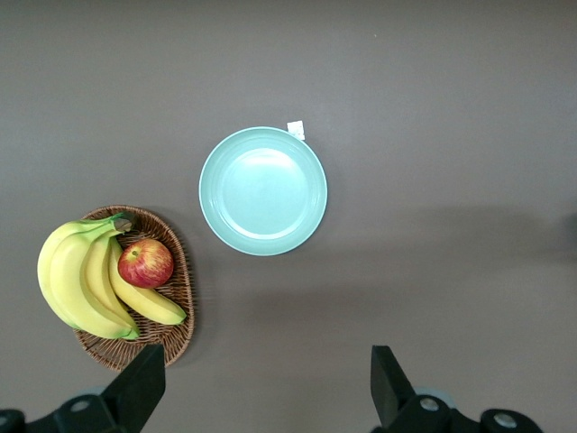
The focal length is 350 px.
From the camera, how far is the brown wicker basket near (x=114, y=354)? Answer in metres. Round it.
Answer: 0.58 metres.
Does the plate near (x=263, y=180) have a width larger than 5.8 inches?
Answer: Yes.
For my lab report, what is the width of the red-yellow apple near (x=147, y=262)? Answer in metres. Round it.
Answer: 0.08 metres.
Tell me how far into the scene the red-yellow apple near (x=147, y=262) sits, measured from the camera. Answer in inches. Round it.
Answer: 20 inches.
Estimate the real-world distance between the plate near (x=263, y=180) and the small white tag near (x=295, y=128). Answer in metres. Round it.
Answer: 0.10 metres.
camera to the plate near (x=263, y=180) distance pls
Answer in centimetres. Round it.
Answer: 55 centimetres.
